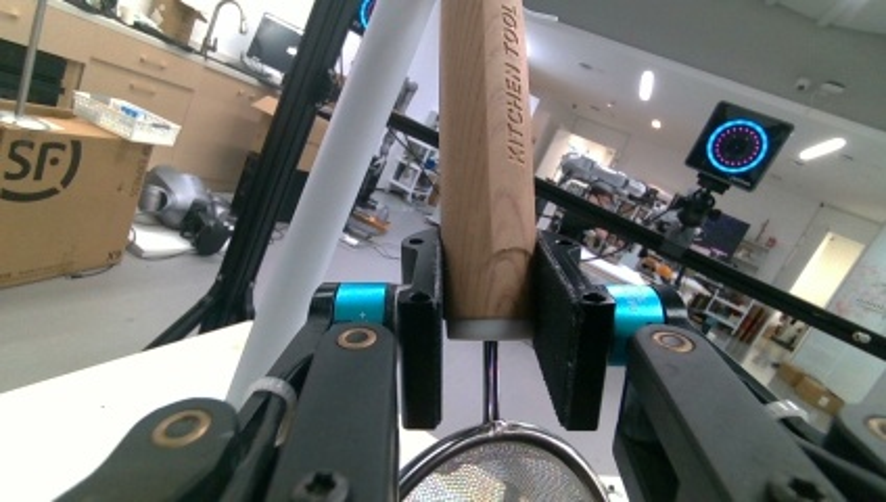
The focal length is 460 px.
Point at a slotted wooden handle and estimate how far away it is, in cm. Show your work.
Position in the image: (487, 208)
Edges: (441, 169), (531, 169)
Apparent span = 531 − 441 = 90 px
Physical span ≈ 2.2 cm
Depth = focal length × physical span / apparent span = 460 × 2.2 / 90 = 11.2 cm
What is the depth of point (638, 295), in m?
0.08
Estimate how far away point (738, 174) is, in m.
0.79
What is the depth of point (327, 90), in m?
1.25
